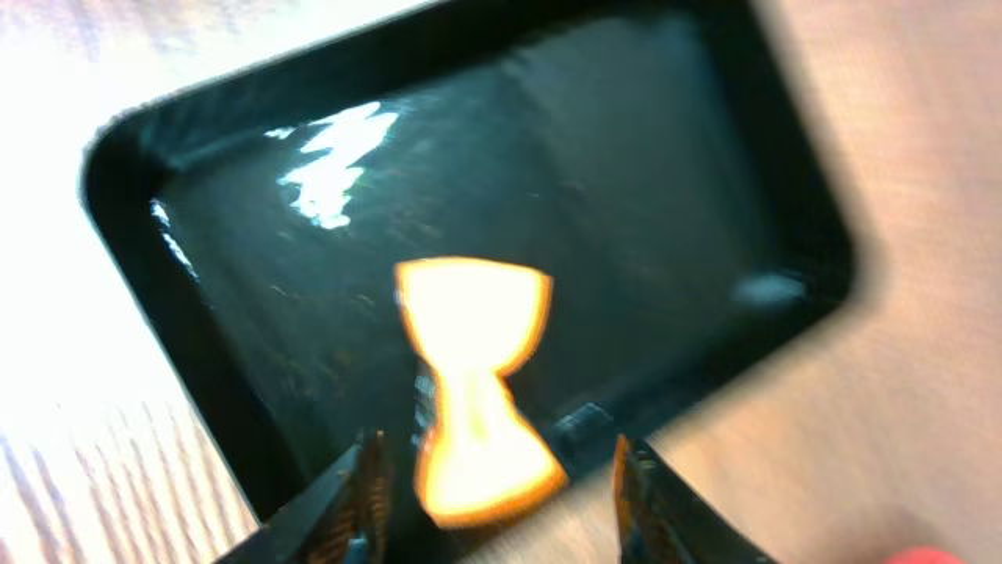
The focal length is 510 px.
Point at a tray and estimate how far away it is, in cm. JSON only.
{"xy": [561, 135], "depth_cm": 24.0}
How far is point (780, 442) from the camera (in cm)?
26.7
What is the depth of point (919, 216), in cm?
29.9
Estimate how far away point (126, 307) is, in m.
0.194
